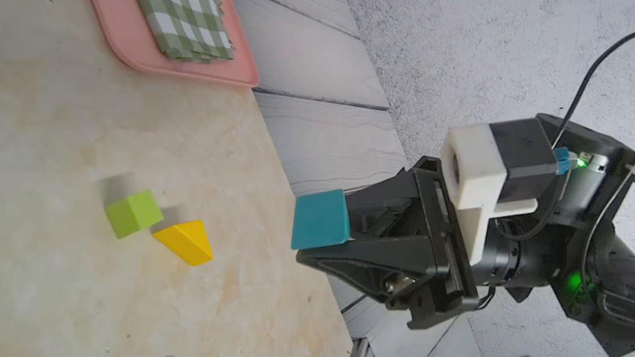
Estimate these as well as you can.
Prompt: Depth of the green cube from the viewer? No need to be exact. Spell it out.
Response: thirteen inches

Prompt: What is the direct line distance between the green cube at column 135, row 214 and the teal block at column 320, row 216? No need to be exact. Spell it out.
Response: eight inches

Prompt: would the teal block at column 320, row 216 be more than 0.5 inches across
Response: yes

